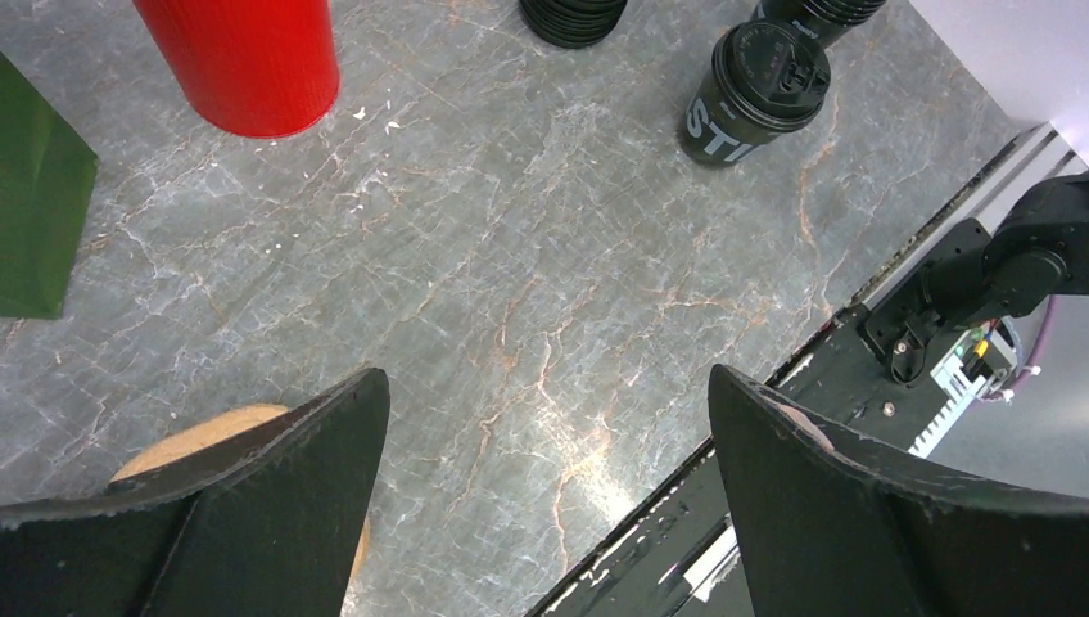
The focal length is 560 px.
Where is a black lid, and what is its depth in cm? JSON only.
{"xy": [777, 63], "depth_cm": 39.5}
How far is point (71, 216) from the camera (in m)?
0.332
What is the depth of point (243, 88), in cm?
33.6
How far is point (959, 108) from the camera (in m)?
0.596
